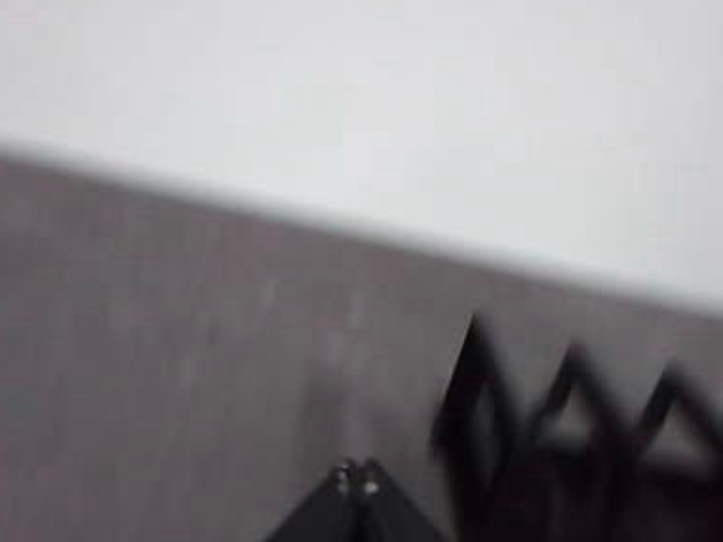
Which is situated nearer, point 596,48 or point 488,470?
point 488,470

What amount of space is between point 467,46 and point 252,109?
0.182 m

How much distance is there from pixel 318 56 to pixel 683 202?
341 mm

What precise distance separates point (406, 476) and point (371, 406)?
0.210ft

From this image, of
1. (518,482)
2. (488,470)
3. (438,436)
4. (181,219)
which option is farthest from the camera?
(181,219)

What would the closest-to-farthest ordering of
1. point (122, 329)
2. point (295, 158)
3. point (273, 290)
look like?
point (122, 329)
point (273, 290)
point (295, 158)

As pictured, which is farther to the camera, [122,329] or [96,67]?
[96,67]

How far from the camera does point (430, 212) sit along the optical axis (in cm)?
76.2

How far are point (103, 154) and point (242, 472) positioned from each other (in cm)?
42.8

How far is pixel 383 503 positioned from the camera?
0.367 ft

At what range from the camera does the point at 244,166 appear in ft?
2.429

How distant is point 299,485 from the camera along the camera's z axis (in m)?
0.390

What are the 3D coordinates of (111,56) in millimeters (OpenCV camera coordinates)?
(-200, -172, 703)

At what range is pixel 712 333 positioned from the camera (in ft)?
2.414

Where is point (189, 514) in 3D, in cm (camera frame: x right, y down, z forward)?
(-7.1, 10.1, 35.3)

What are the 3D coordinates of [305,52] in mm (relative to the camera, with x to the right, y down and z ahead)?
(-45, -175, 704)

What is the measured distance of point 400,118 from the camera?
28.64 inches

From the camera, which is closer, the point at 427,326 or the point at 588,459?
the point at 588,459

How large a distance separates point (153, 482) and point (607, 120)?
0.517 meters

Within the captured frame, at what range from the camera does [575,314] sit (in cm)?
69.4

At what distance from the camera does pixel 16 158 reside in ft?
2.354

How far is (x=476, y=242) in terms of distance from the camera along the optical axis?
30.50 inches

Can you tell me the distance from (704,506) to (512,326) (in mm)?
223
